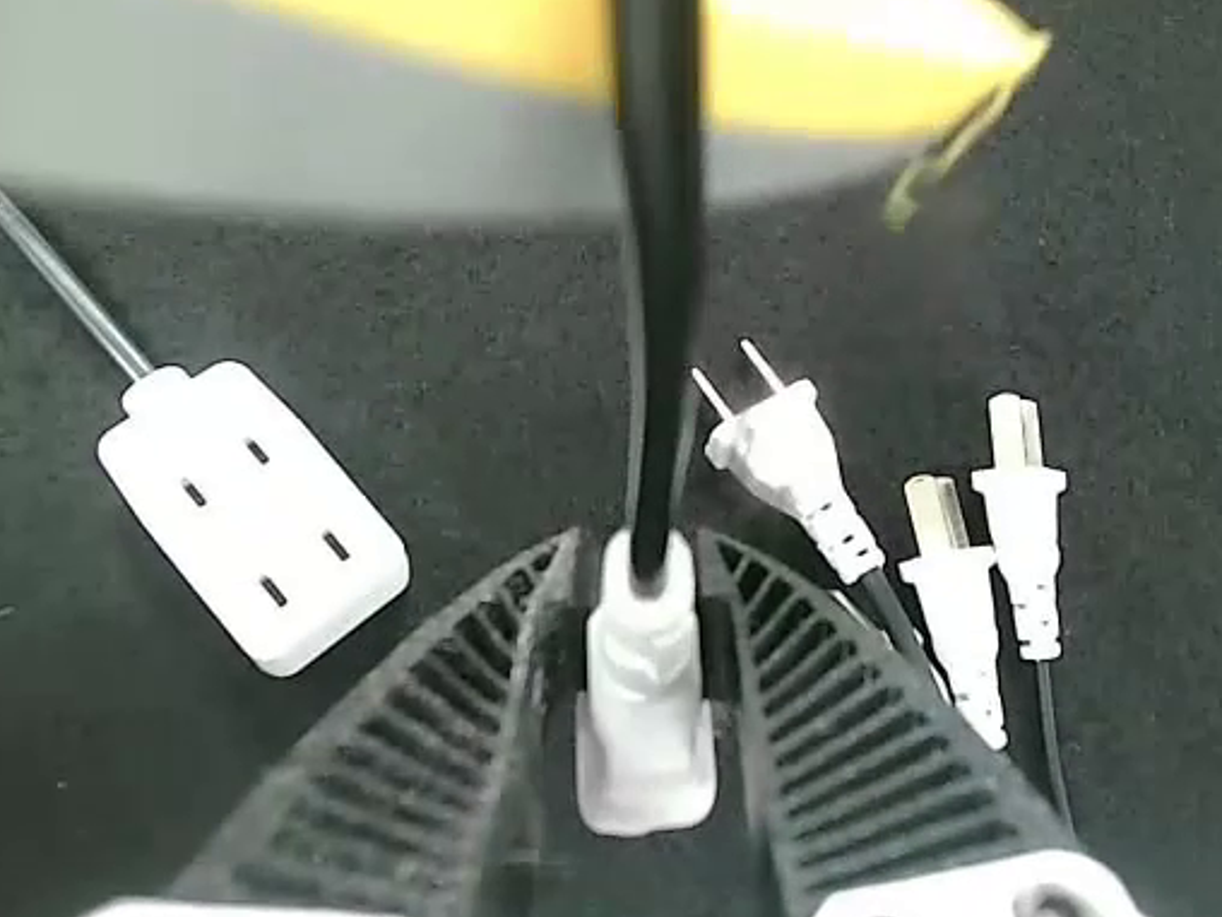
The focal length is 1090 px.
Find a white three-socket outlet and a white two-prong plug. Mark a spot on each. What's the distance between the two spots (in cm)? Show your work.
White three-socket outlet: pixel (253, 518), depth: about 18.4 cm
White two-prong plug: pixel (641, 708), depth: about 11.8 cm
Difference in the image plane: about 7.1 cm
Depth difference = 18.4 - 11.8 = 6.6 cm
Distance = sqrt(difference in the image plane^2 + depth difference^2) = sqrt(7.1^2 + 6.6^2) = 9.7 cm
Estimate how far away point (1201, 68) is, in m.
0.28
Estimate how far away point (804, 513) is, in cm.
21.0
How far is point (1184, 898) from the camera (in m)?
0.22
